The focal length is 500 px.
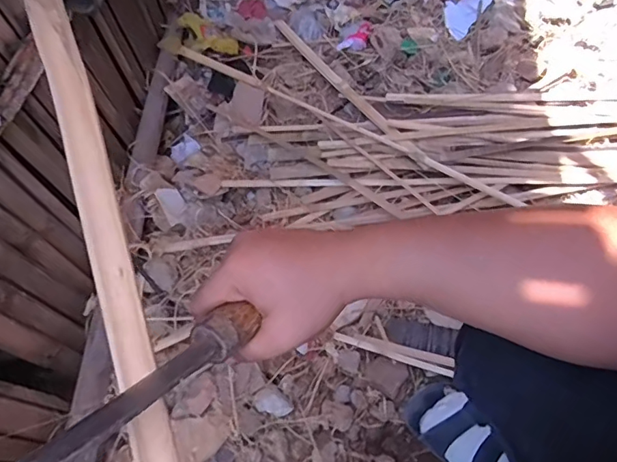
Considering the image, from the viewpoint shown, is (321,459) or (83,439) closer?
(83,439)

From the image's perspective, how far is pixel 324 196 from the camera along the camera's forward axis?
2.922 feet

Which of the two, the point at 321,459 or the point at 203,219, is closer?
the point at 321,459

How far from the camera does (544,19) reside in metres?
1.063

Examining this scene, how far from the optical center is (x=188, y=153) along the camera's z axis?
0.992m

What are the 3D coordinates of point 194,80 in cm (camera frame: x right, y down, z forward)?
(-24.3, -32.4, 107.1)

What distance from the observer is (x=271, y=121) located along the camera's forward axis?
1027 mm

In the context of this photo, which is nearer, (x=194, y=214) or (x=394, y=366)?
(x=394, y=366)

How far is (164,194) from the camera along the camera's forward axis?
34.61 inches

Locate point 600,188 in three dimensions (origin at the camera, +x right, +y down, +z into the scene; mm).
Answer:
(513, -75, 828)

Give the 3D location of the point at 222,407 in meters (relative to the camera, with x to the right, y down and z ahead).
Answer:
(-0.113, 0.237, 0.705)

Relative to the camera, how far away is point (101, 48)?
880 mm

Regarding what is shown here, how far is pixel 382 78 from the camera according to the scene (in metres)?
1.028

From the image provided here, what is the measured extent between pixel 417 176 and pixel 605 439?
1.829 feet

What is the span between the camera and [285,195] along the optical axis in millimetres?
908

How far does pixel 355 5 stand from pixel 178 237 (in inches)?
27.01

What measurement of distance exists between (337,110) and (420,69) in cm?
20.6

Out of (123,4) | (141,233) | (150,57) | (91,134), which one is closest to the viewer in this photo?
(91,134)

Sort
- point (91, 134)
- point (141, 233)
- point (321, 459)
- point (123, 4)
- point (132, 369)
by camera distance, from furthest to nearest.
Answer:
point (123, 4) → point (141, 233) → point (321, 459) → point (91, 134) → point (132, 369)

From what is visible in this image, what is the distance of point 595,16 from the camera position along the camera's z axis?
3.422 ft

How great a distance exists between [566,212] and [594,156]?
0.632 meters

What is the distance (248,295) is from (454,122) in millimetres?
686

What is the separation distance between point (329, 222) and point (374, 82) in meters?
0.371
